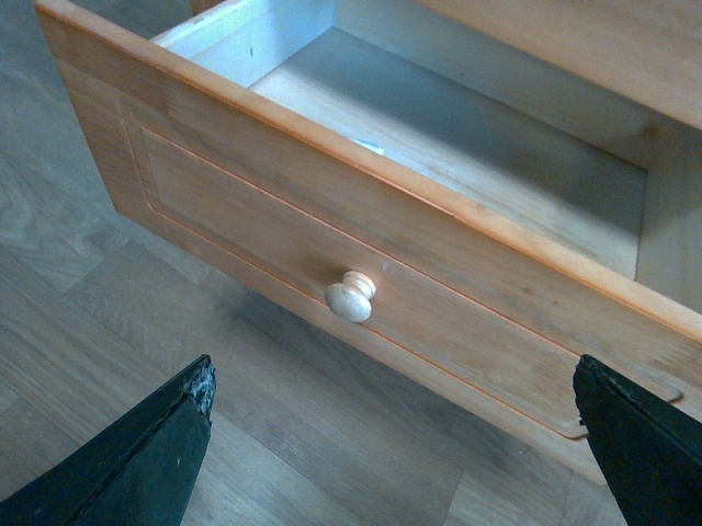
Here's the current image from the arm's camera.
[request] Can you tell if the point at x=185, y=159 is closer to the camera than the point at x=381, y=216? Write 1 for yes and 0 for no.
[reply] 0
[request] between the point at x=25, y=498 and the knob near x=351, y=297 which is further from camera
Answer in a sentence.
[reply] The more distant is the knob near x=351, y=297.
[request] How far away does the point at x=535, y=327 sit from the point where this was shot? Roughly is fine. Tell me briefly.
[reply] Around 19 centimetres.
